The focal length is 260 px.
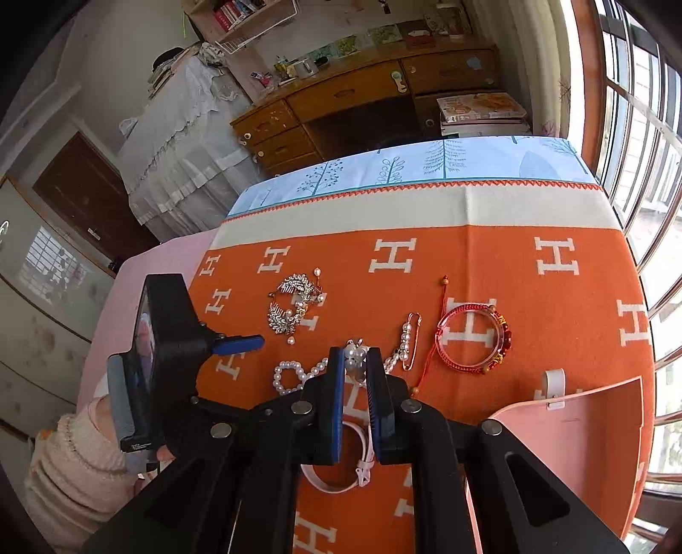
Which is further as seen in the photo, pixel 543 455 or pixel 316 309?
pixel 316 309

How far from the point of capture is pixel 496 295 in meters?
0.206

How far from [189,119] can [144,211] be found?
1.132 meters

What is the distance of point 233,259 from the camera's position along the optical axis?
1.331 ft

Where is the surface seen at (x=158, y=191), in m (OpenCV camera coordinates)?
(-1.363, -0.714, 1.359)

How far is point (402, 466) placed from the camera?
0.557 feet

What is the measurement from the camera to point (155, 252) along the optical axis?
1.035m

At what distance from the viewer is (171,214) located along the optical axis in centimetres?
151.9

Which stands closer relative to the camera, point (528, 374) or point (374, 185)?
point (528, 374)

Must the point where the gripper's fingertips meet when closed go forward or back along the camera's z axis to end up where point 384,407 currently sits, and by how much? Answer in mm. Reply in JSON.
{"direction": "back", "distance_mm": 51}

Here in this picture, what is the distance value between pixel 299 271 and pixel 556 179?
356 millimetres

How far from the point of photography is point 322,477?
18.7cm

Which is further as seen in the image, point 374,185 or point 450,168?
point 374,185

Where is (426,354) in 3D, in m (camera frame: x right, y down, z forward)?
(0.062, 0.052, 0.209)

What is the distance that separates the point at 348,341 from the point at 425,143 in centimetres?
33.6

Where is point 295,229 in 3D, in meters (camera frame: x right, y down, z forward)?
(-0.083, -0.093, 0.367)

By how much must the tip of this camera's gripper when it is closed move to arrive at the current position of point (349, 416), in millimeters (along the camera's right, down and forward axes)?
(-3, 71, 79)

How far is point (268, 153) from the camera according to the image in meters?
1.127

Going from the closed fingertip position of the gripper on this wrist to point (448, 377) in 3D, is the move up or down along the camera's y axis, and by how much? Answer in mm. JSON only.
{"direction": "down", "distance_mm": 31}

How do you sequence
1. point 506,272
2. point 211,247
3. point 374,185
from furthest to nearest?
point 211,247 → point 374,185 → point 506,272

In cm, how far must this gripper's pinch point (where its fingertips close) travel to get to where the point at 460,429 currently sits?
6.9

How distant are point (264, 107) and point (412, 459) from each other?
1.270 meters

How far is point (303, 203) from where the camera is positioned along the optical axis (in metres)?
0.395

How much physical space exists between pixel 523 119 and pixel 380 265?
0.647 metres

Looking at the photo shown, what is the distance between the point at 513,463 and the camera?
0.050 meters

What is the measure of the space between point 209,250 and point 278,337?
0.307 m

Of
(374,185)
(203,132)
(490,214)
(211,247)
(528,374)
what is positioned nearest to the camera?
(528,374)
